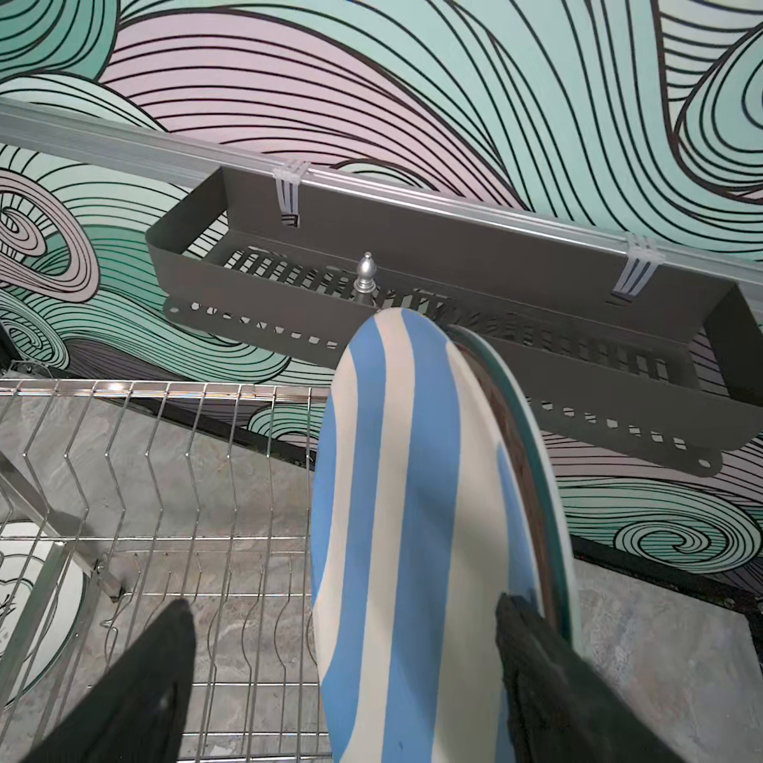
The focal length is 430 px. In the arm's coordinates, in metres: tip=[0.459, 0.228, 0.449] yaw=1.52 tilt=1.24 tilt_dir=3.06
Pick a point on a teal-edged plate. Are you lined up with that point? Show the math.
Teal-edged plate: at (531, 430)
Where the gripper would land, going straight down: (318, 719)
Error right in the image ≈ 0.048 m
Error up in the image ≈ 0.038 m
Image right, in the arm's axes = (cos(yaw), sin(yaw)) = (cos(1.52), sin(1.52)) = (0.051, 0.999)
Image up, in the arm's axes = (-sin(yaw), cos(yaw)) = (-0.999, 0.051)
Move = error right · image right + error up · image up = 0.048 · (0.051, 0.999) + 0.038 · (-0.999, 0.051) = (-0.036, 0.050) m
Goal = tip + move = (0.459, 0.228) + (-0.036, 0.050) = (0.423, 0.278) m
Distance to move = √((-0.036)² + 0.050²) = 0.062 m
Lined up (within 0.02 m)? 0.062 ≥ 0.02, so no
